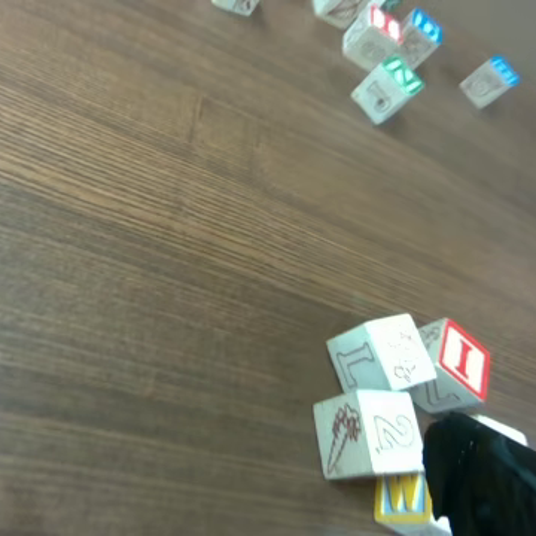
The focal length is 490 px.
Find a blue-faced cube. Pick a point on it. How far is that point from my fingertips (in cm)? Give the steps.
Where the fingertips would meet: at (201, 440), depth ≈ 9.5 cm
Blue-faced cube: at (493, 79), depth ≈ 41.7 cm
Forward = object depth − fingertip depth = 41.7 − 9.5 = 32.2 cm
Right of the fingertips ≈ 25.1 cm
Down from the fingertips ≈ -19.9 cm
Total distance = √(forward² + right² + down²) = √(32.2² + 25.1² + (-19.9)²) = 45.4 cm
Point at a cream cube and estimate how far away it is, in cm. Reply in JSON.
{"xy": [460, 356], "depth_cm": 21.9}
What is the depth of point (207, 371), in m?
0.191
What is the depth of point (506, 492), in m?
0.074
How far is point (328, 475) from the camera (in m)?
0.192
